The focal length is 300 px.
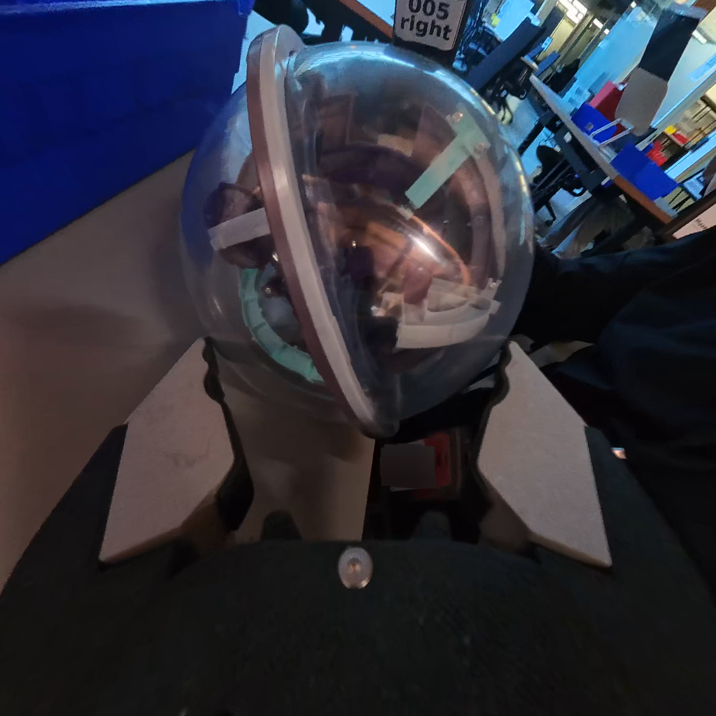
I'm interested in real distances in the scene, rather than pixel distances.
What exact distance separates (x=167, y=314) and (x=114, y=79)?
12.5 cm

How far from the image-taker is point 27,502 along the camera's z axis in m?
0.120

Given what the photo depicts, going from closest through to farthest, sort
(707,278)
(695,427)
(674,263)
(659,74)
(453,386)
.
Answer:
(453,386)
(695,427)
(707,278)
(674,263)
(659,74)

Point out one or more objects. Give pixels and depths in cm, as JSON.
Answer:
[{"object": "maze ball", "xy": [360, 232], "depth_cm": 9.2}, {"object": "dark sleeve", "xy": [639, 294], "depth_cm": 32.0}]

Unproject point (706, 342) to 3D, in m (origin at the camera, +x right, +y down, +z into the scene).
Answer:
(0.284, -0.012, 0.244)

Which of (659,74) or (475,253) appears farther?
(659,74)

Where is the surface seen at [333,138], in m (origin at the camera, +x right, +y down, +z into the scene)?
(-0.008, -0.069, 0.094)

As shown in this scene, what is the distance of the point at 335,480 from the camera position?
0.574 feet

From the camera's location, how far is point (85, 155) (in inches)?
6.65

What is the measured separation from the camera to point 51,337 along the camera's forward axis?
15.1 centimetres

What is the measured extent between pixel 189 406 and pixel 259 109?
0.082 metres

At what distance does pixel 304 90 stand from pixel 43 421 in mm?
171

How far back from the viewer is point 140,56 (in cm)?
16.8

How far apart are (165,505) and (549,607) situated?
0.235 feet

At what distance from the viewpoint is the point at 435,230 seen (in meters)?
0.098

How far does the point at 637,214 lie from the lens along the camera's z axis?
1.626m

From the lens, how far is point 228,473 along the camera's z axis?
69 millimetres

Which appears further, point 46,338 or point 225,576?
point 46,338
